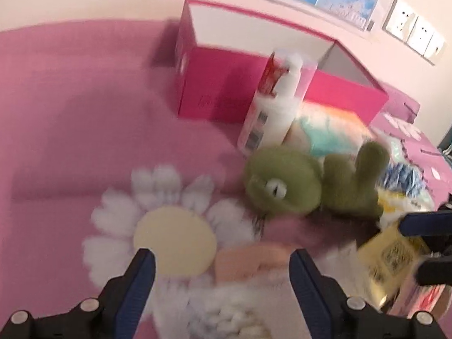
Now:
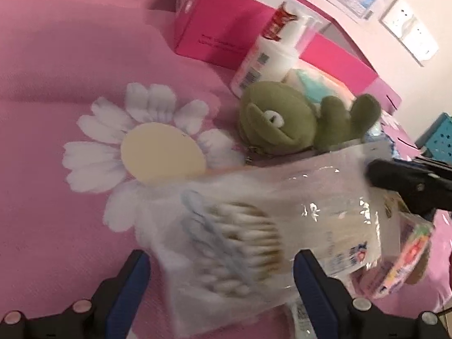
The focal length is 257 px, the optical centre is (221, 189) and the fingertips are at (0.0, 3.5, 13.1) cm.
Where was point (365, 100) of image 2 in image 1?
[370, 150]
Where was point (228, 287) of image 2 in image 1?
out of view
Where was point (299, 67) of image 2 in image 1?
[303, 115]
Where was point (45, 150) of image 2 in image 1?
[65, 251]
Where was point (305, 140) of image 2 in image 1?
[311, 204]
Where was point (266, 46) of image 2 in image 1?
[263, 105]
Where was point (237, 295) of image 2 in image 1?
out of view
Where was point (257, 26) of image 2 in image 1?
[253, 79]
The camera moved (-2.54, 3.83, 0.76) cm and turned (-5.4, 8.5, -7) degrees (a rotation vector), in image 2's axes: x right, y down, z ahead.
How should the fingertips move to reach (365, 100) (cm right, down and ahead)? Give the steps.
In image 1: (370, 150)
Lens distortion: too large to triangulate
Depth by eye ≈ 17.8 cm
Right of the camera ≈ 11.9 cm
Down from the camera ≈ -7.3 cm
Offset = (right, down, depth) − fingertips = (11.9, -7.3, 17.8) − (0.0, 3.5, 13.1) = (11.9, -10.8, 4.7) cm
Between the fingers? no
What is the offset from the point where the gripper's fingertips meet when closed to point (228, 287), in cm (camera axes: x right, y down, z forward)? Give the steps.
In image 1: out of view, so can't triangulate
Depth by eye ≈ 12.2 cm
Right of the camera ≈ 0.4 cm
Down from the camera ≈ 4.9 cm
Offset = (right, down, depth) − fingertips = (0.4, 4.9, 12.2) − (0.0, 3.5, 13.1) = (0.4, 1.4, -0.9) cm
Between the fingers? maybe
